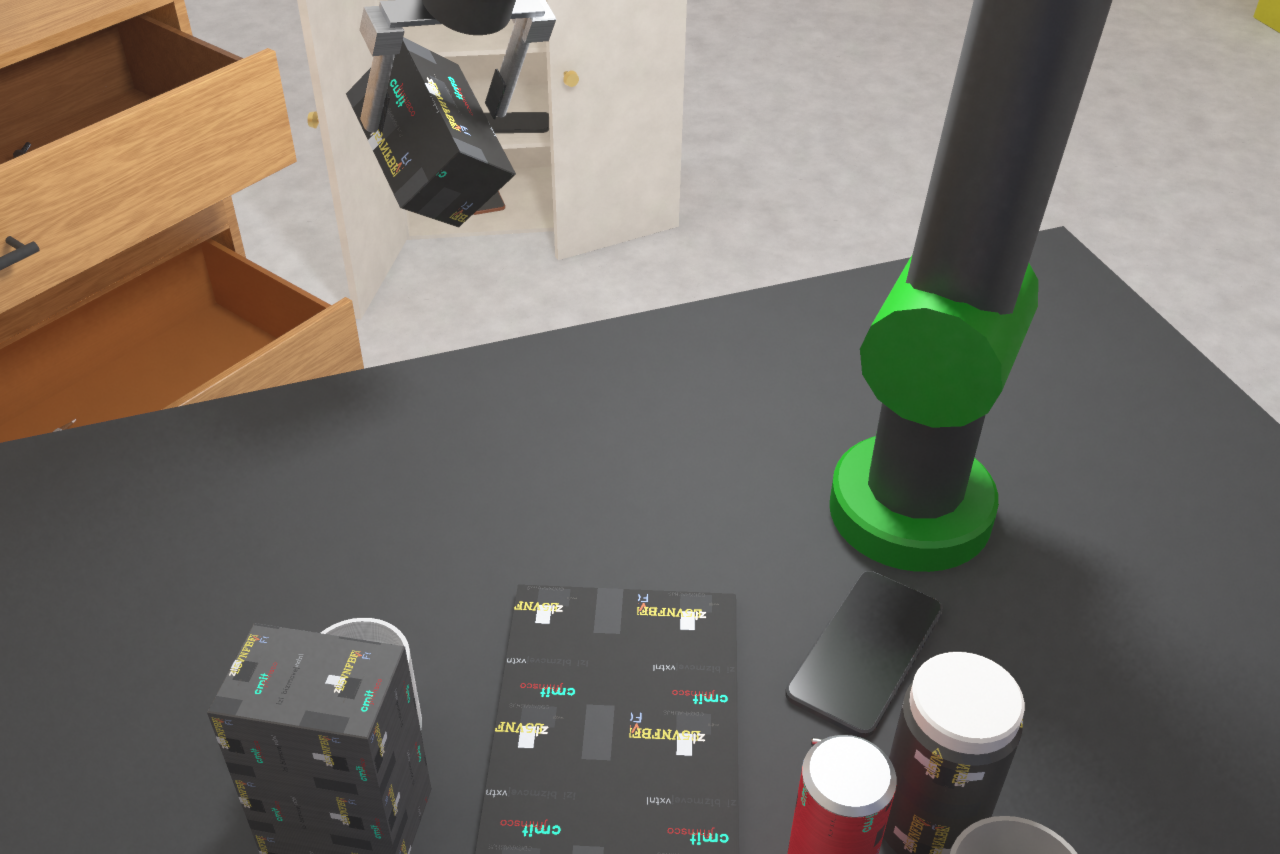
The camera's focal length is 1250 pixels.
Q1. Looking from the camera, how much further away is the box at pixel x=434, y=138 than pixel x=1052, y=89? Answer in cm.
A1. 23.3

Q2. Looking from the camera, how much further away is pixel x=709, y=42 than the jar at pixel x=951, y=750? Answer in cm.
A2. 243.2

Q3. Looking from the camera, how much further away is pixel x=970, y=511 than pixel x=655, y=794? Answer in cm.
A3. 16.2

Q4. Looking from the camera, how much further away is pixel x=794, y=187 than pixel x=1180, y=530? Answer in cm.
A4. 161.0

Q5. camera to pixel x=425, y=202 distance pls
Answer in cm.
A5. 99.4

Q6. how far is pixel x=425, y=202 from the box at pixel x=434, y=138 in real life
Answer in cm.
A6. 5.2

